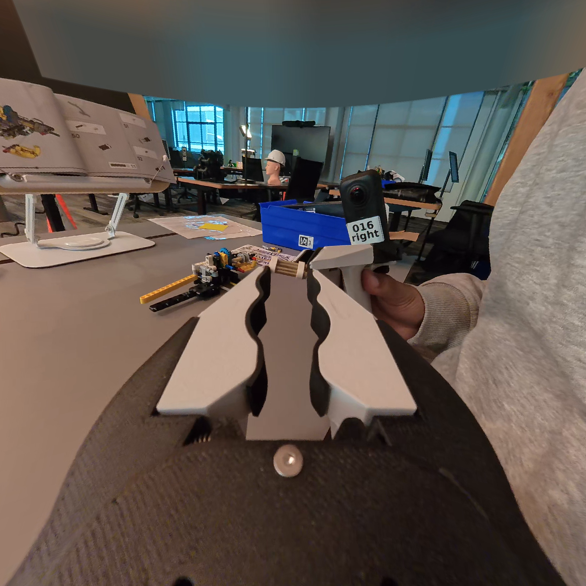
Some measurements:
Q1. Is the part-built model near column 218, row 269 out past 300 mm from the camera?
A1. Yes

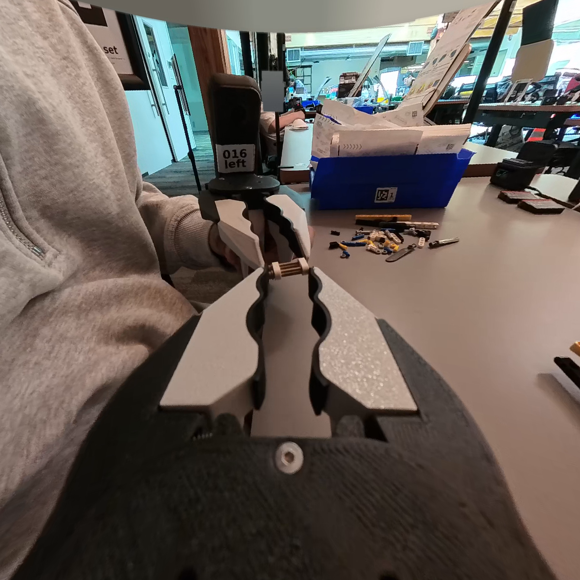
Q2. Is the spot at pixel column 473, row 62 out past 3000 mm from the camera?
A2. Yes

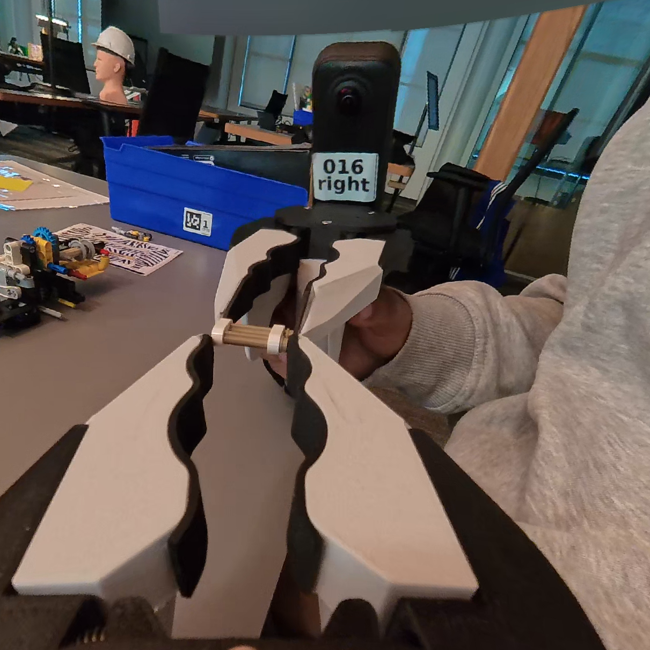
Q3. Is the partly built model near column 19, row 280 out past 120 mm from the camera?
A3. Yes

